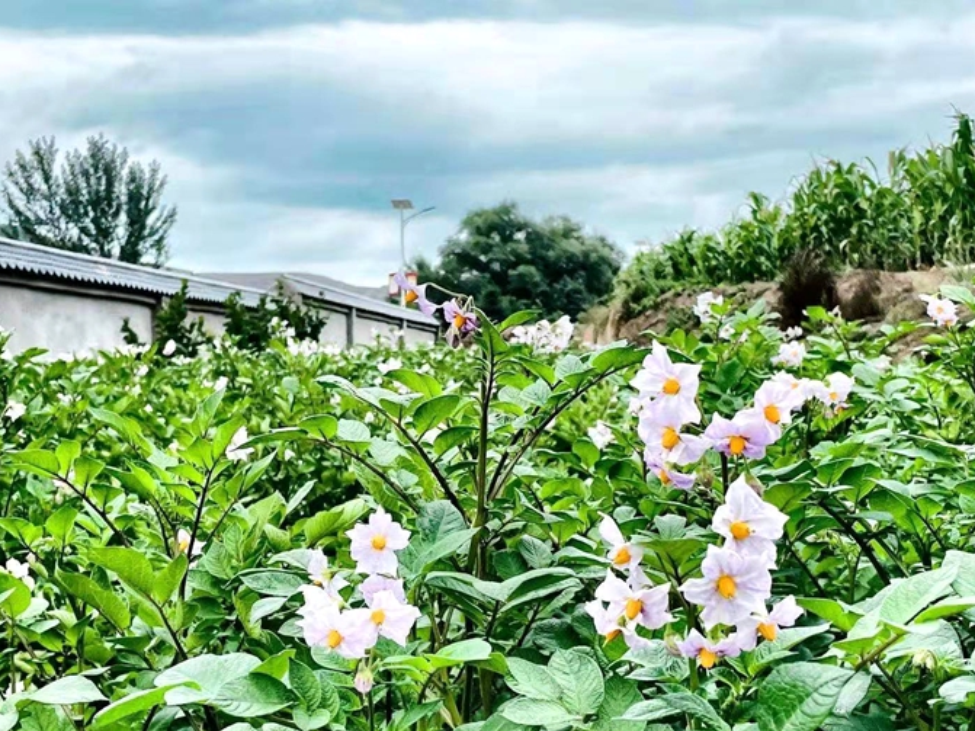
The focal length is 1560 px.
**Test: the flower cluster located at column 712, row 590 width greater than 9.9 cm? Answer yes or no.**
no

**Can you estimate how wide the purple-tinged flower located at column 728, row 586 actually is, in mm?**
I'd put it at 34 mm.

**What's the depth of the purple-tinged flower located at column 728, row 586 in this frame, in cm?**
The depth is 62.4 cm.

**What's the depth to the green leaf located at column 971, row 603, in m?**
It's 0.609 m away.

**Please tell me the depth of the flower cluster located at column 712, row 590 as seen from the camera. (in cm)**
Roughly 62.5 cm from the viewpoint.

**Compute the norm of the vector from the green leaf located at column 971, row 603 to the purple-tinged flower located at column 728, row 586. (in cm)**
~9.4 cm

